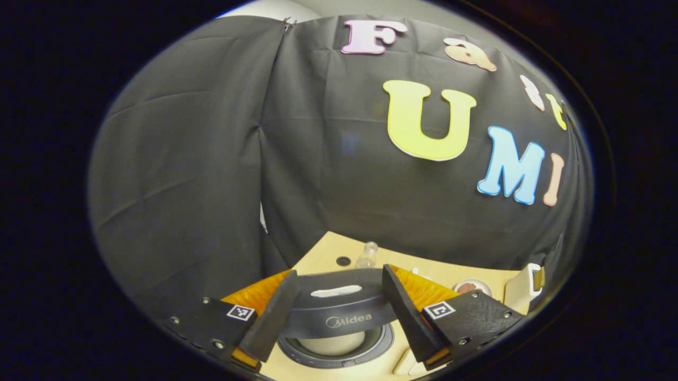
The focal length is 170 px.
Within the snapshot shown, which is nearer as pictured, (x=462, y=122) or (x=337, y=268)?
(x=462, y=122)

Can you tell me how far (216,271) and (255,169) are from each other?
1.976 feet

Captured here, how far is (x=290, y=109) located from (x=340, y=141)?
0.886 ft

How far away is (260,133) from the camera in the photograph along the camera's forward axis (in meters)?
0.652

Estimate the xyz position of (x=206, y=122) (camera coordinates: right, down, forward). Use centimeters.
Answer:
(-49.6, -30.5, 42.5)

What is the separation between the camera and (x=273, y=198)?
782mm

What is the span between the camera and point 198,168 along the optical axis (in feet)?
1.501

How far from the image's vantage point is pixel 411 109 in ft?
1.579

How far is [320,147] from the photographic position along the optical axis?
635 mm

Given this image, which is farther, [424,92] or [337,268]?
[337,268]

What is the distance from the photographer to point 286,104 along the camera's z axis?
0.586 m

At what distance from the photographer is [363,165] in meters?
0.617

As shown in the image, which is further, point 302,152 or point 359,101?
point 302,152

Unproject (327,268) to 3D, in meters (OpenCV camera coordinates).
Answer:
(-0.052, 0.335, 0.618)

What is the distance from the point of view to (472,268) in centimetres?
52.7

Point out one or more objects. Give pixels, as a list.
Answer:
- pot (336, 344)

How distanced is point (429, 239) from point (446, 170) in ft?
1.152

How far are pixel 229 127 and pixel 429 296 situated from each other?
763 millimetres
